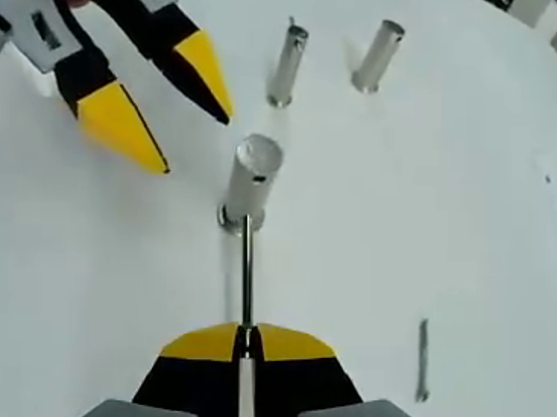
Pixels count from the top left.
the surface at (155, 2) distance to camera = 126mm.
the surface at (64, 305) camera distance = 137mm.
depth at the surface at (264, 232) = 182mm.
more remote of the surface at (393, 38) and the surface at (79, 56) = The surface at (393, 38).
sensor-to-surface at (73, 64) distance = 105mm.
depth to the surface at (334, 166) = 213mm.
